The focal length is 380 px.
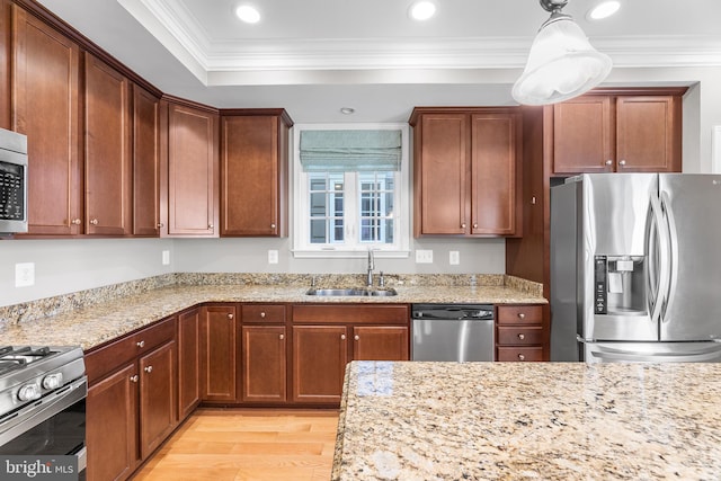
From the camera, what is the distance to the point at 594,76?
126cm

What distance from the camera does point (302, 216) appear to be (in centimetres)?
350

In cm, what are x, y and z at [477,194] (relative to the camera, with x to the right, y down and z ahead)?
(92, -36, 303)

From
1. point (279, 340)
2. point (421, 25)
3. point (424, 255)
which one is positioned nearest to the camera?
point (421, 25)

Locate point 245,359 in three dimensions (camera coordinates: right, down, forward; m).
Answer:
(-0.84, 0.87, 2.79)

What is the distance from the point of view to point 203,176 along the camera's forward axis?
3.01m

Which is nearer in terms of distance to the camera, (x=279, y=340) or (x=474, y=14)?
(x=474, y=14)

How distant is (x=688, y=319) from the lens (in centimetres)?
227

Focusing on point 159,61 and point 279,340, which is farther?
point 279,340

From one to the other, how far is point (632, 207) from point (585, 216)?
264 mm

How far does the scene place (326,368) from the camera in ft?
9.10

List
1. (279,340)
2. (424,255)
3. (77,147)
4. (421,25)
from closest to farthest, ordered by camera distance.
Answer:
(77,147), (421,25), (279,340), (424,255)

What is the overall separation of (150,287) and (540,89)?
301cm

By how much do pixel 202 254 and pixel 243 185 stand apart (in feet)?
2.62

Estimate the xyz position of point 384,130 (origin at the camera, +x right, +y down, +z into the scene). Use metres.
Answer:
(0.22, -0.99, 3.44)

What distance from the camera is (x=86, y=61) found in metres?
2.04

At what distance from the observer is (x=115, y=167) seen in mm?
2293

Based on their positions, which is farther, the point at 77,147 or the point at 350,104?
the point at 350,104

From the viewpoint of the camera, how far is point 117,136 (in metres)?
2.31

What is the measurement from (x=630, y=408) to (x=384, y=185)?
9.26 feet

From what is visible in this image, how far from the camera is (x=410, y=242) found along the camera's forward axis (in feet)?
11.3

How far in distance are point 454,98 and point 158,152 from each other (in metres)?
2.20

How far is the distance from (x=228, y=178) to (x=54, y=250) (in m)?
1.26
